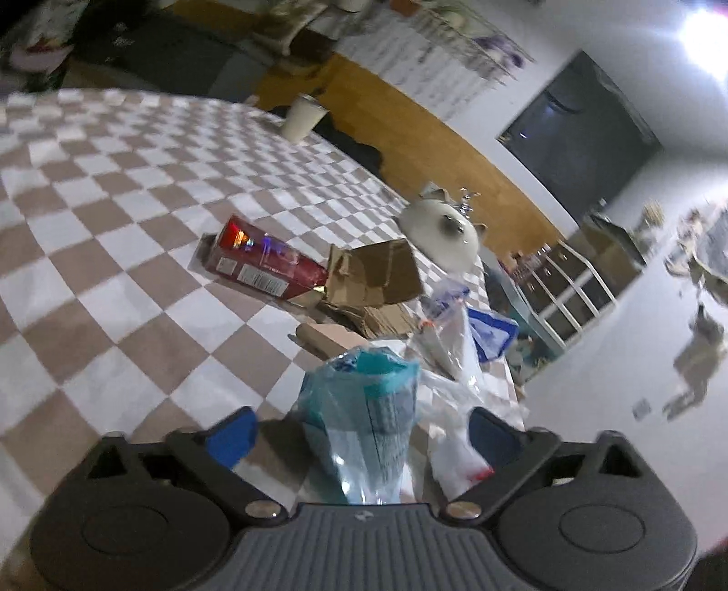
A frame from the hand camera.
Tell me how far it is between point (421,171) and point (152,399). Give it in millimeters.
1577 millimeters
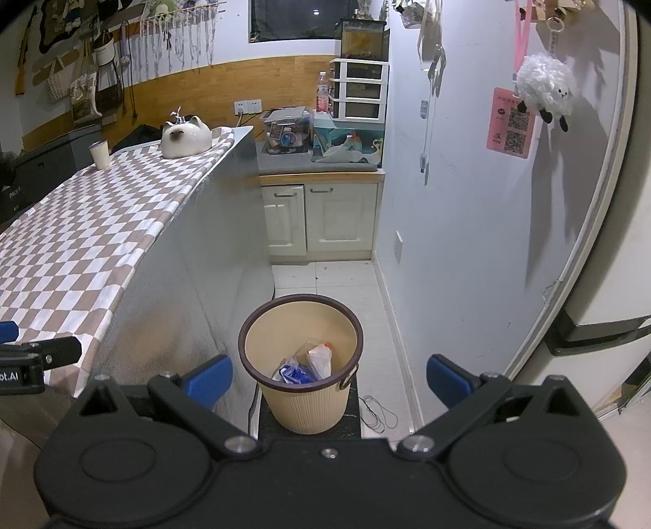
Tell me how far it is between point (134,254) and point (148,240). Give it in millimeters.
38 millimeters
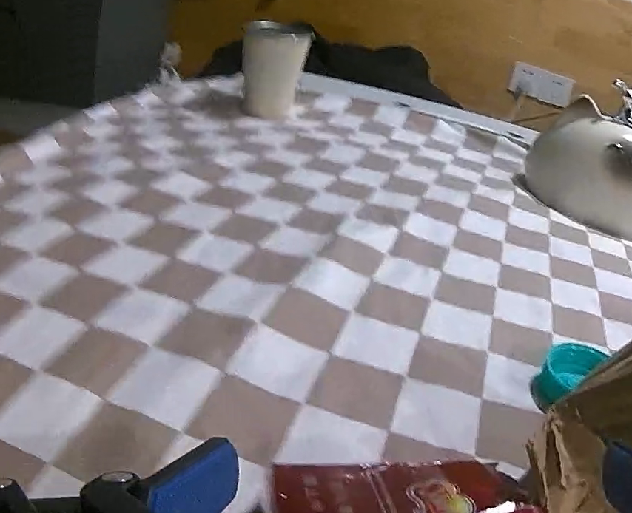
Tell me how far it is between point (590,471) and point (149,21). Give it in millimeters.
1576 millimeters
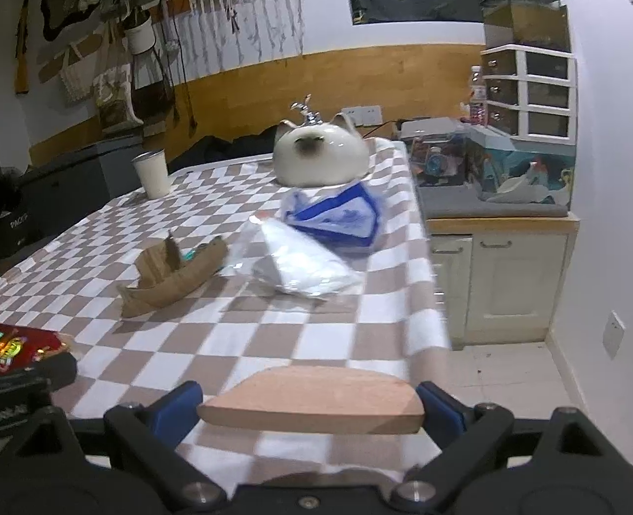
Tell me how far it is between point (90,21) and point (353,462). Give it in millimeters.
2251 millimeters
